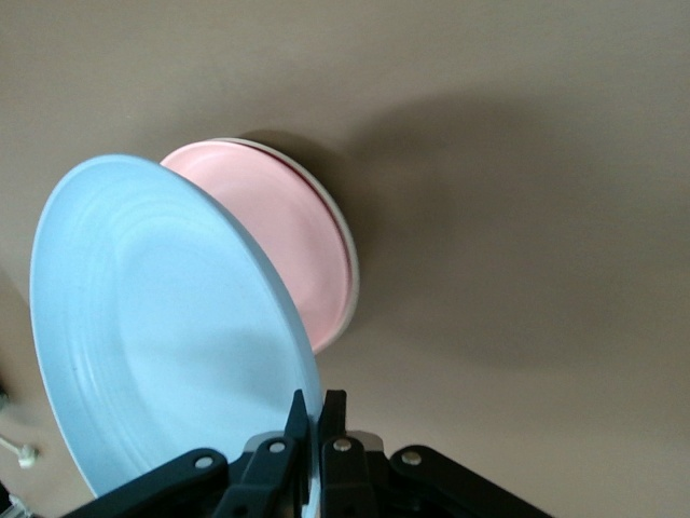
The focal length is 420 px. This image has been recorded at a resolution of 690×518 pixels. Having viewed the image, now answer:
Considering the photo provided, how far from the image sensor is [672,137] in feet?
0.71

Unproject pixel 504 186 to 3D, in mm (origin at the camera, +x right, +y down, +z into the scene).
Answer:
(98, -47, 260)

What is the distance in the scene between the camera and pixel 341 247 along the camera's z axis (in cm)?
29.9

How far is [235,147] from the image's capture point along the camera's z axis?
30.0 cm

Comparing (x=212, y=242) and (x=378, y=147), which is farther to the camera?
(x=378, y=147)

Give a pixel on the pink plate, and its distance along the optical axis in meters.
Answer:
(286, 243), 0.319 meters

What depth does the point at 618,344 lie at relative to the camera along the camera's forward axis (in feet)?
0.89

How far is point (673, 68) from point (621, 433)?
0.24m

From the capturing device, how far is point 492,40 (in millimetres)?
231

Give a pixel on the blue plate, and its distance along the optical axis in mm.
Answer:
[162,335], 214 mm

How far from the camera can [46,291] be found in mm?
219

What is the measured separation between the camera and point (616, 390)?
28.5 centimetres

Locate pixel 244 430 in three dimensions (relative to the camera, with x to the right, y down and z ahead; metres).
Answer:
(-0.050, 0.082, 0.200)

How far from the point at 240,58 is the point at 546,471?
0.39 metres

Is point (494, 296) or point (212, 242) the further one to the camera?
point (494, 296)

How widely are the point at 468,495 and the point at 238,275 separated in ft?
0.40

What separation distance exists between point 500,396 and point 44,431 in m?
0.81

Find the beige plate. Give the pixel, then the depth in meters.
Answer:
[347,243], 0.298 meters

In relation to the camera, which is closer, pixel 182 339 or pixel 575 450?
pixel 182 339

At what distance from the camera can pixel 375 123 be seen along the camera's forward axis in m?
0.28
